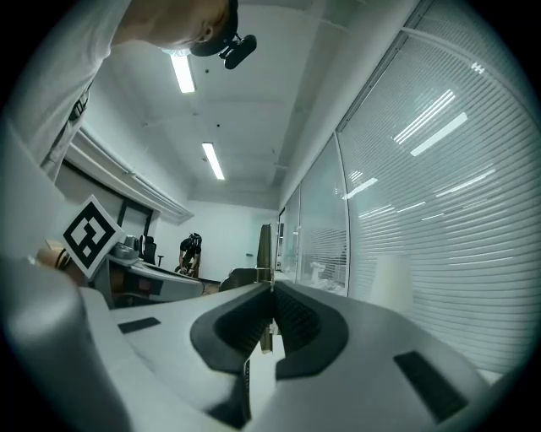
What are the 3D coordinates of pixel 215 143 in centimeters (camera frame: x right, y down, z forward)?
(-123.2, -162.4, 244.4)

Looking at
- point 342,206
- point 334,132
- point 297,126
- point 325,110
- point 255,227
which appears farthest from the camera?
point 255,227

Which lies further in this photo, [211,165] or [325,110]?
[211,165]

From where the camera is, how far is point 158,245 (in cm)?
265.1

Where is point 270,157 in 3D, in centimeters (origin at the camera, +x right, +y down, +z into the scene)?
(-2.5, -141.9, 287.7)

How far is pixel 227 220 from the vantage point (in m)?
3.591

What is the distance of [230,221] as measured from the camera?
359.3 centimetres

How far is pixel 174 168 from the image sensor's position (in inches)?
109.90

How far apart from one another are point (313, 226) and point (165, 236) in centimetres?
372.4

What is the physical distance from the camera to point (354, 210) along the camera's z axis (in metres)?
0.781

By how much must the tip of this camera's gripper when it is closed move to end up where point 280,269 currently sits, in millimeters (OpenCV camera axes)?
(187, 1111, 2556)

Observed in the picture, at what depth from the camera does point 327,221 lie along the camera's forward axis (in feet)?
3.695

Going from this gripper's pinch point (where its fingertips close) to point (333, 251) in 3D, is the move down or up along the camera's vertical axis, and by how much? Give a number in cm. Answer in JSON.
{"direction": "down", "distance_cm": 22.9}

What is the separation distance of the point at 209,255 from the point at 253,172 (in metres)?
2.631

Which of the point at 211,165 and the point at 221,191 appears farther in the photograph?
the point at 221,191

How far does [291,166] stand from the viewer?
2.827 meters

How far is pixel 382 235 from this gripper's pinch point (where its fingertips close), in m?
0.720

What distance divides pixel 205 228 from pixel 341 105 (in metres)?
3.890

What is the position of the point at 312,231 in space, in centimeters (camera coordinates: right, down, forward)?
(46.7, 17.5, 142.9)

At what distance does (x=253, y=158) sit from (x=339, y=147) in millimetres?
2335

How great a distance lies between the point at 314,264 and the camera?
1.236m

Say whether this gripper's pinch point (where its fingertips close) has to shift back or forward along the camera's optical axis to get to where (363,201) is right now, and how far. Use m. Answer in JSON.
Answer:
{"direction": "forward", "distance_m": 0.601}

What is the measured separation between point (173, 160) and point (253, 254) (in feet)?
10.894

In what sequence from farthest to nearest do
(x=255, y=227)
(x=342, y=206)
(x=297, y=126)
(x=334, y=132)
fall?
1. (x=255, y=227)
2. (x=297, y=126)
3. (x=334, y=132)
4. (x=342, y=206)

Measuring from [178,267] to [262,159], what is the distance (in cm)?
328.5

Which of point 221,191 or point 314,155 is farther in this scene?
point 221,191

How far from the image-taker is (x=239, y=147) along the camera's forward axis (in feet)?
8.512
